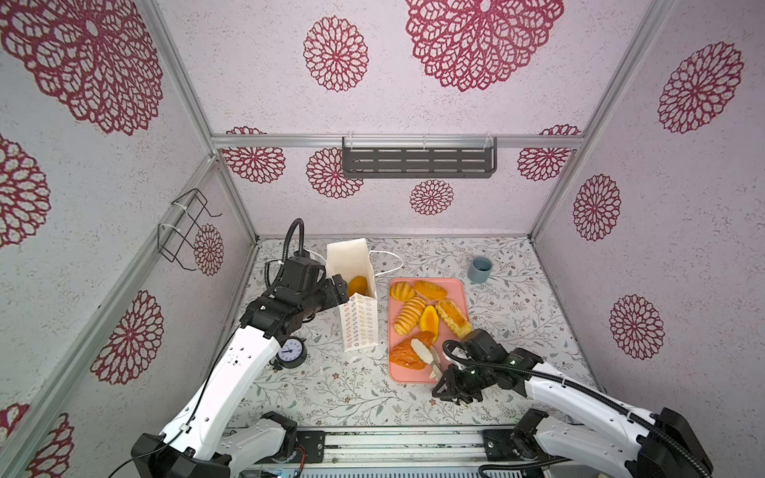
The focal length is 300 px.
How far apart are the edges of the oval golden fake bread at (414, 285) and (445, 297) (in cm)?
11.3
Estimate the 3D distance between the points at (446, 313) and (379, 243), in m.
0.42
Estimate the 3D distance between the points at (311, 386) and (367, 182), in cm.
71.7
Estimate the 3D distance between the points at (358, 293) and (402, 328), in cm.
26.3
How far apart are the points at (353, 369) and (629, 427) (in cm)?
64.1
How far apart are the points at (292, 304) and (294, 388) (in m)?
0.43
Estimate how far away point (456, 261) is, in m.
1.16
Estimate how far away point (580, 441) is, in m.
0.56
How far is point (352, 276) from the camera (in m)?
0.97
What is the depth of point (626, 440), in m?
0.44
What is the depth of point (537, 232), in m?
1.24
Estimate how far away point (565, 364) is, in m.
0.90
